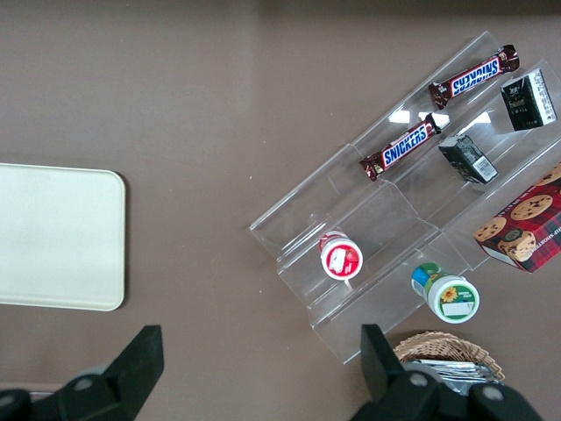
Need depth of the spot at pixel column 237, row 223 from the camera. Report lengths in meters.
0.607

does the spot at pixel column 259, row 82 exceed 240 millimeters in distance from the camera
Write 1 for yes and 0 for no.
1

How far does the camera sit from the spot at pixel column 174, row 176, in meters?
0.601

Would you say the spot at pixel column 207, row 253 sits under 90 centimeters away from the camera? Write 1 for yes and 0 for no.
1

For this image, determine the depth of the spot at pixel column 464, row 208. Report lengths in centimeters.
56.3

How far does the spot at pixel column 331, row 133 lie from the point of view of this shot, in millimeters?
585

